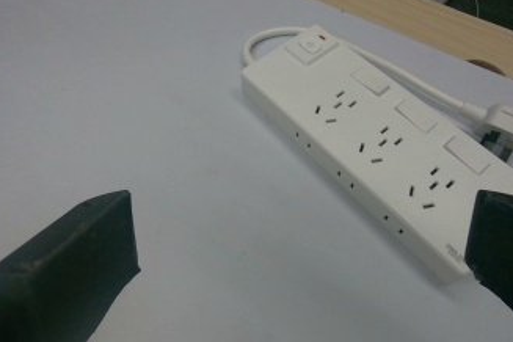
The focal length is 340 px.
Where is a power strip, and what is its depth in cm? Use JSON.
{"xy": [410, 165], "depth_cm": 22.9}
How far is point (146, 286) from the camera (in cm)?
22.0
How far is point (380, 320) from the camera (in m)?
0.208
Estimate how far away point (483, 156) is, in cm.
23.0
